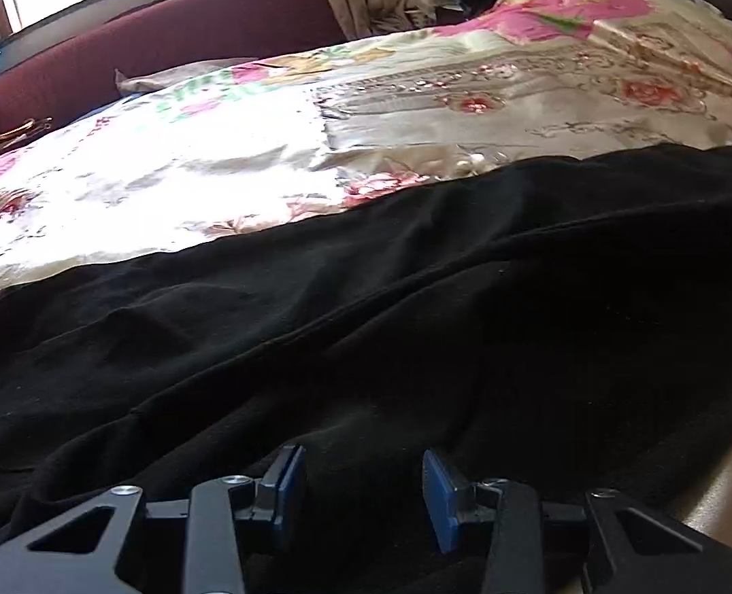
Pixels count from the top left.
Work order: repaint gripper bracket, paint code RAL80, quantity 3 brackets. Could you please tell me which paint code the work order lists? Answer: The work order lists paint code RAL80.
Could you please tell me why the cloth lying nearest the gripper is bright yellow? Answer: It's actually black, not yellow.
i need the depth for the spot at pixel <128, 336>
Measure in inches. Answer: Around 11.2 inches
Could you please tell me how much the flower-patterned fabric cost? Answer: I'm afraid the photo can't show what the flower-patterned fabric cost.
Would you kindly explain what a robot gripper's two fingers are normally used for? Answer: They are normally used for grasping and holding objects.
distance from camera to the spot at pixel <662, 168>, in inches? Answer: Around 15.8 inches
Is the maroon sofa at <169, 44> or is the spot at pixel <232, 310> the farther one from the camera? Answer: The maroon sofa at <169, 44>
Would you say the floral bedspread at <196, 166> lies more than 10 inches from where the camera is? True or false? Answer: True
